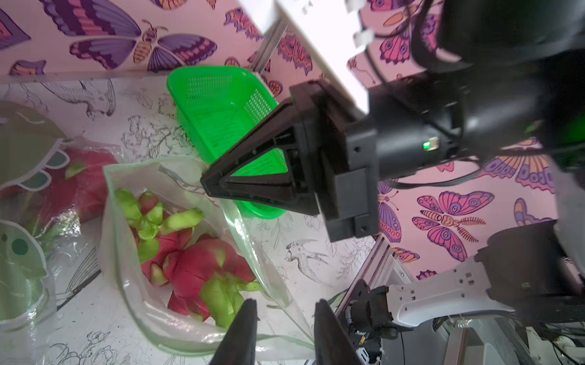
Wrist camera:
How far away from the viewer does the spot at pixel <470, 351> sit? Measure in inches. Say it as you would aloud.
twenty-six inches
2 inches: is the spot at pixel <333, 152> farther than that from the camera? Yes or no?
yes
Compute the depth of the spot at pixel <185, 43> in camera coordinates. Measure in inches. Say it as you would aloud.
twenty-three inches
Estimate the real-world distance between the spot at pixel <333, 152> and the spot at pixel <216, 16>. Measure in inches. Say it as you would aloud.
twenty-six inches
Give me the depth of the spot at pixel <337, 329>. Measure in inches. Say it as you would aloud.
three inches
How far is it from the spot at pixel <287, 114> over to the spot at pixel <185, 43>? Measure in inches. Say it as you would aloud.
twenty-five inches
